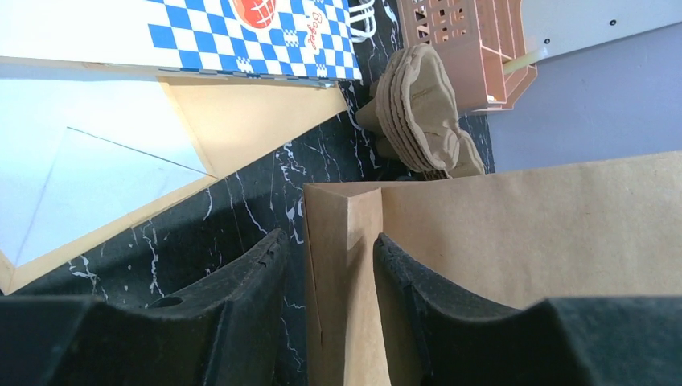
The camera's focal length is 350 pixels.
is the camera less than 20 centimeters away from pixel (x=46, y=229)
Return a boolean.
true
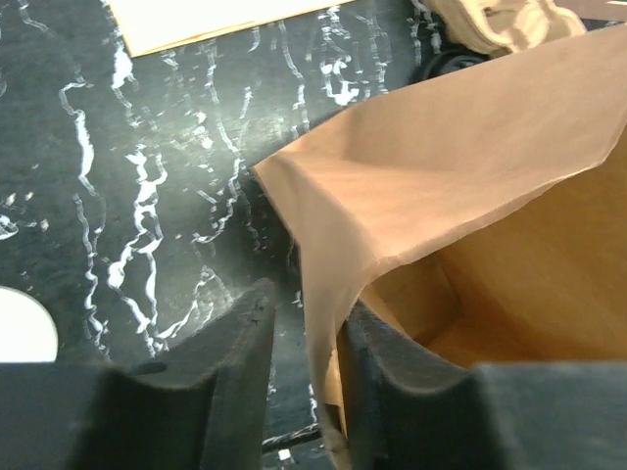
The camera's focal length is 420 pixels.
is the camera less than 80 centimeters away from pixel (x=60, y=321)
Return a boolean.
true
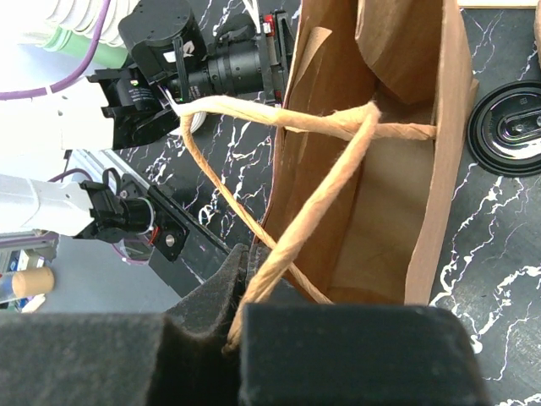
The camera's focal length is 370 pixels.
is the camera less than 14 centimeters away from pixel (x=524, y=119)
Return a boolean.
false
